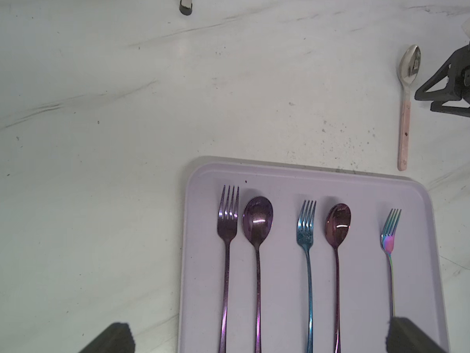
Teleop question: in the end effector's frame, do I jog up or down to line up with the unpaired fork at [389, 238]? Move the gripper down.
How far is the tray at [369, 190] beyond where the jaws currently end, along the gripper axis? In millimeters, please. Looks like 285 mm.
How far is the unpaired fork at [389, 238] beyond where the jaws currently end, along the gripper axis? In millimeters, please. Looks like 247 mm.
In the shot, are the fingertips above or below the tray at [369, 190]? The fingertips appear below the tray at [369, 190] in the shot.
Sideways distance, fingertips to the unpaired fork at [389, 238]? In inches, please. Roughly 8.5 in to the right.
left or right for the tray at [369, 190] The tray at [369, 190]? right.
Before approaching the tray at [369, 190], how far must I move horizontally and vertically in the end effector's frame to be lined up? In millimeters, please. Move the gripper 190 mm to the right and 103 mm down.
